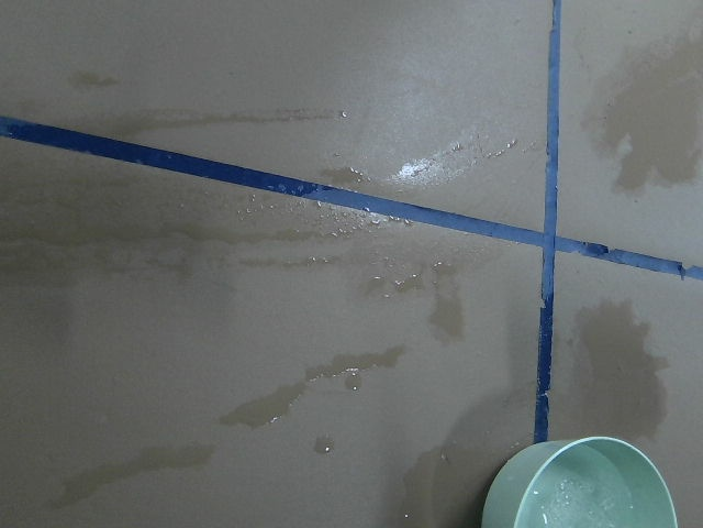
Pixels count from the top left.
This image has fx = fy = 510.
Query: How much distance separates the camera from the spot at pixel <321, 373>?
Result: Roughly 286 millimetres.
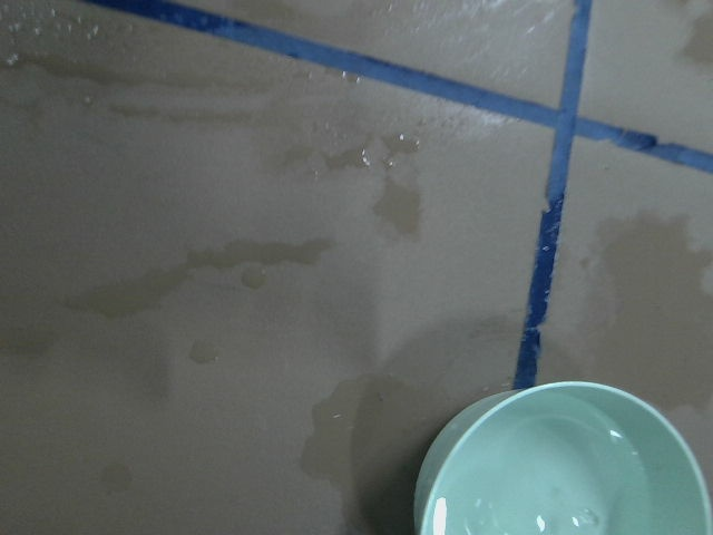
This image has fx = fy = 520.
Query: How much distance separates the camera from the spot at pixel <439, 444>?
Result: Roughly 212 millimetres.
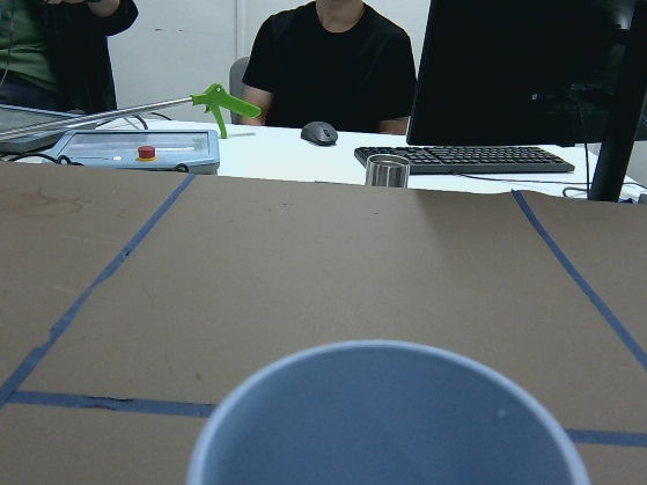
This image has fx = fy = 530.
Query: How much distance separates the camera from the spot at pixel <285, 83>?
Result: Roughly 1499 millimetres.
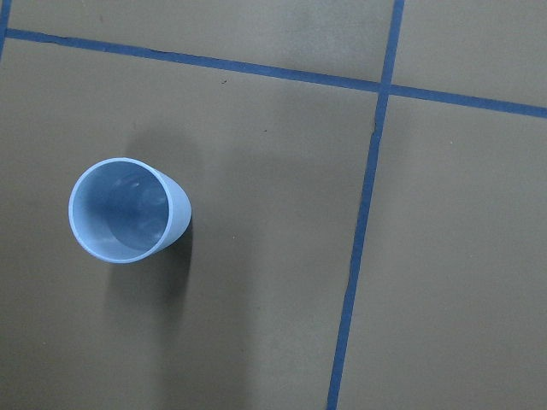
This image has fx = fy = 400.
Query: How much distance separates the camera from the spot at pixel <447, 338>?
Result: Roughly 382 millimetres.
